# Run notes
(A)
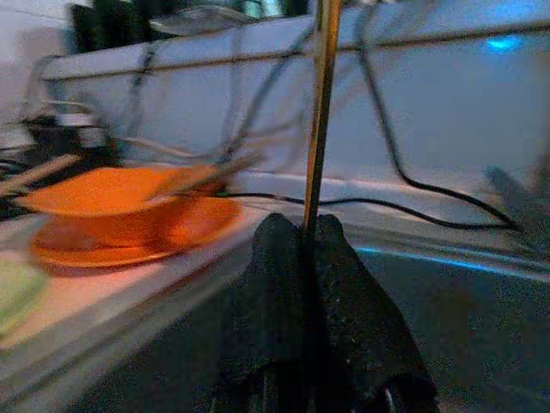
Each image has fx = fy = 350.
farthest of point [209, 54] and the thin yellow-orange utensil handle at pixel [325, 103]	point [209, 54]
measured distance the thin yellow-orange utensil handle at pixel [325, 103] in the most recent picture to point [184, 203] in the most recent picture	272mm
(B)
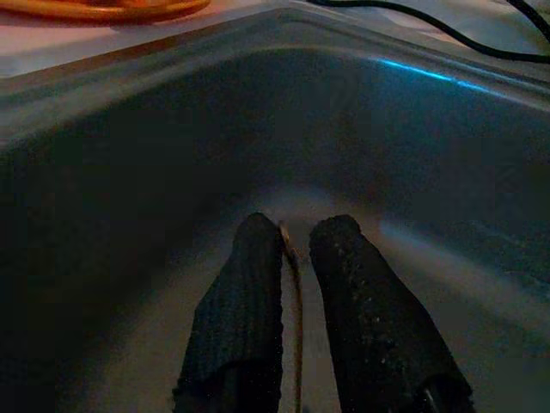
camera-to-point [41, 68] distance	173mm
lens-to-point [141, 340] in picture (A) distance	223mm
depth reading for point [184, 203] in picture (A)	325mm
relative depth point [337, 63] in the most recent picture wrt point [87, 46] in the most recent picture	67mm
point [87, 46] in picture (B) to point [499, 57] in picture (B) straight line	309mm
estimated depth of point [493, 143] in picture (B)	257mm
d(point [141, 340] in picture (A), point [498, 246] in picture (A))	313mm
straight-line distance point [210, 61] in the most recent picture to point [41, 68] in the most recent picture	92mm
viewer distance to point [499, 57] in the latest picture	285mm
